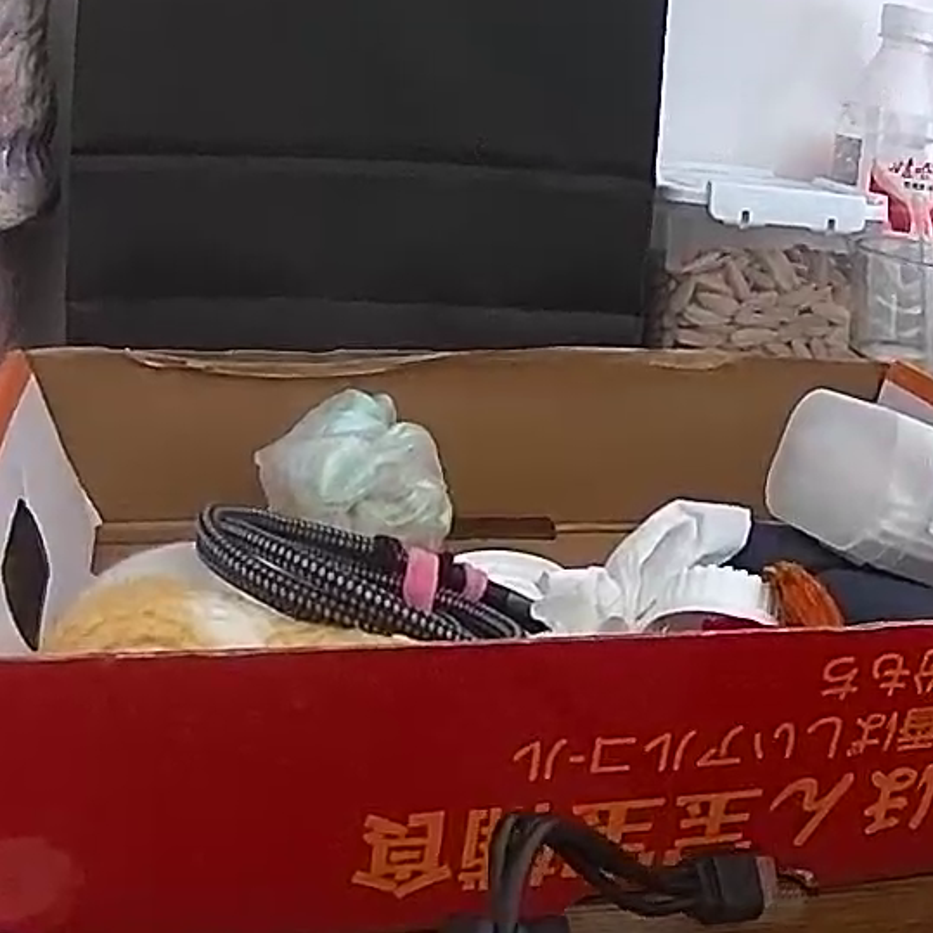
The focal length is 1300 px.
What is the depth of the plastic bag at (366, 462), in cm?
42.1
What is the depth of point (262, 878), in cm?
25.1
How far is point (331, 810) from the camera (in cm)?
24.7
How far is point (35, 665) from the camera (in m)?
0.219
